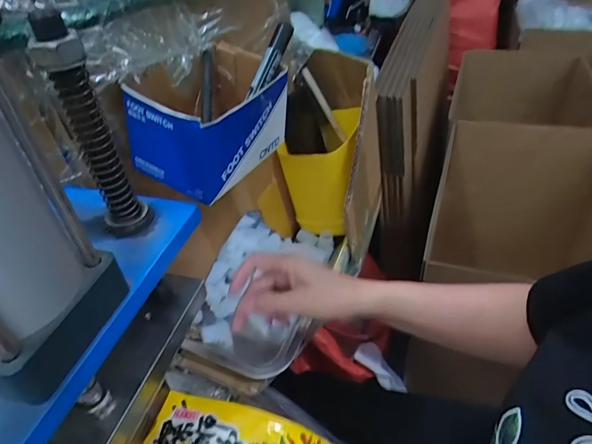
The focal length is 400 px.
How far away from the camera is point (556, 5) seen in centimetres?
161.0

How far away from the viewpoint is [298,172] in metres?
0.519

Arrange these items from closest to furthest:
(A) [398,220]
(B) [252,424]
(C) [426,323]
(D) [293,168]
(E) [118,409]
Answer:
1. (E) [118,409]
2. (B) [252,424]
3. (C) [426,323]
4. (D) [293,168]
5. (A) [398,220]

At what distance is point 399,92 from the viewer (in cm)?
140.5

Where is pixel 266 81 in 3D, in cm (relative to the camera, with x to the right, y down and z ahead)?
(-2.5, -11.7, 33.6)

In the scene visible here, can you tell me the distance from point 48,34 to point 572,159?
4.062 ft

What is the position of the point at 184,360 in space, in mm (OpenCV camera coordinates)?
(-123, 152, 446)

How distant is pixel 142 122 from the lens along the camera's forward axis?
0.979ft

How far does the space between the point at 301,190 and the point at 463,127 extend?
760 mm

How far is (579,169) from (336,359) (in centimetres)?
85.0

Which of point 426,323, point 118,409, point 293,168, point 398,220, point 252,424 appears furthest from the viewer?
point 398,220

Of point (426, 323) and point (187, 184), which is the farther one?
point (426, 323)

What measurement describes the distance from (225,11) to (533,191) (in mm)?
1109

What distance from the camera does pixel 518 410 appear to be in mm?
253

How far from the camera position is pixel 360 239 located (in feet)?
1.718

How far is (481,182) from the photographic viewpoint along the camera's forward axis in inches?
48.47

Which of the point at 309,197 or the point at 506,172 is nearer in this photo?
the point at 309,197

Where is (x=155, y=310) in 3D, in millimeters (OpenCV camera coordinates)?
(-114, 72, 327)

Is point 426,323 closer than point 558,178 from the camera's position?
Yes

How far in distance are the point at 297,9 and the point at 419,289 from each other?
0.886 m

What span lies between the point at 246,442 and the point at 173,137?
0.254m

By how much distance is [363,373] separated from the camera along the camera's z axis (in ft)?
3.057

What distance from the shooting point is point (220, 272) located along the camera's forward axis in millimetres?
501
